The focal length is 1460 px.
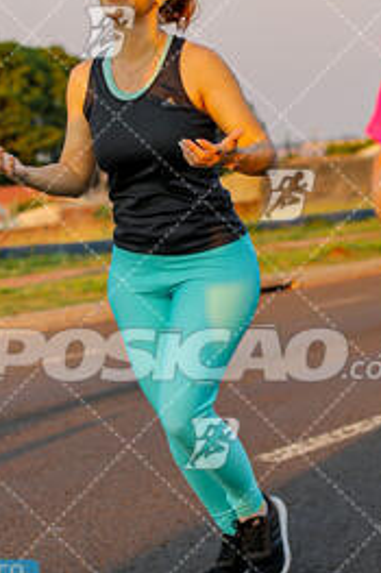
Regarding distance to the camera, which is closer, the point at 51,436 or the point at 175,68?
the point at 175,68

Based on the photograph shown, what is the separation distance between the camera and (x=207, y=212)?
14.4 ft

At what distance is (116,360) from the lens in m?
11.4

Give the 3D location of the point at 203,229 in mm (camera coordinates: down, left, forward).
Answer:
(-169, -39, 4363)

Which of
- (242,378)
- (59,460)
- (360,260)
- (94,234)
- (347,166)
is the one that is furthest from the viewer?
(347,166)

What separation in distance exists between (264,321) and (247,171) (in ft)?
31.6

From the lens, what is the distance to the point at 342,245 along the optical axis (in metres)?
22.0

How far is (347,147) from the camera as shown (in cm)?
2966

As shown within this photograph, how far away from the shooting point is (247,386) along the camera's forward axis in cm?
966

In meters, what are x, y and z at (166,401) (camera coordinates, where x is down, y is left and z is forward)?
(0.35, 0.07, 4.43)

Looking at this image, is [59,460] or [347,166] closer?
[59,460]

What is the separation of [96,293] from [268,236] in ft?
27.5

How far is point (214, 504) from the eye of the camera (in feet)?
15.6

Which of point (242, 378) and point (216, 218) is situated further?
point (242, 378)

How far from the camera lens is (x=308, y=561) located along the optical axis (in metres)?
5.44

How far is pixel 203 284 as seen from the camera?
4.37 meters

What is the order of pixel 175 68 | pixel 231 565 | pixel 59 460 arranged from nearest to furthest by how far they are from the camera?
pixel 175 68 → pixel 231 565 → pixel 59 460

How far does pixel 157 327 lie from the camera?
175 inches

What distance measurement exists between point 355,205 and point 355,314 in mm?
15200

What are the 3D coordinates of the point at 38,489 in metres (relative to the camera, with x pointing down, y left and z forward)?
(0.93, 0.70, 6.68)

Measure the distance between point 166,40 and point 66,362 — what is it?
7.28 meters

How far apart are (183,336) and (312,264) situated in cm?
1506

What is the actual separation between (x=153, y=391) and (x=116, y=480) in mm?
2512
